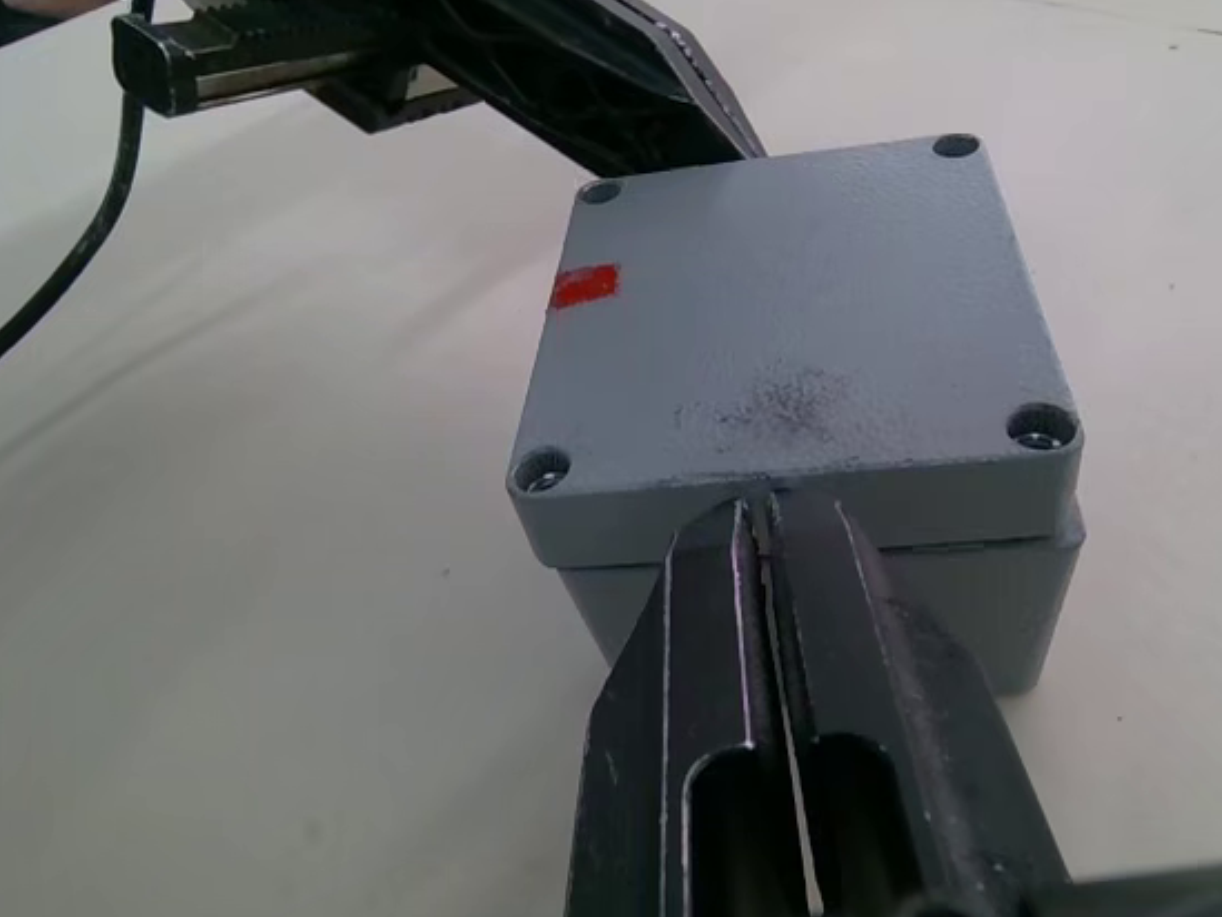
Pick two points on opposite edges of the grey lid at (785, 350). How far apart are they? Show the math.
Physical span ~ 6.5 cm
Endpoints: (535, 363), (1049, 338)
Span in the image = sqrt((1049 - 535)**2 + (363 - 338)**2) = 515 px
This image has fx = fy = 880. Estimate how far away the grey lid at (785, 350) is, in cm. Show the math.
Depth = focal length * physical span / span in the image = 880 * 6.5 / 515 = 11.1 cm
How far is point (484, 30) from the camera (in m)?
0.141
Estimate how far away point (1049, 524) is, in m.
0.103
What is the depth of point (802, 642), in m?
0.069
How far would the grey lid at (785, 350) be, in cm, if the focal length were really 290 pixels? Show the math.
Depth = focal length * physical span / span in the image = 290 * 6.5 / 515 = 3.7 cm
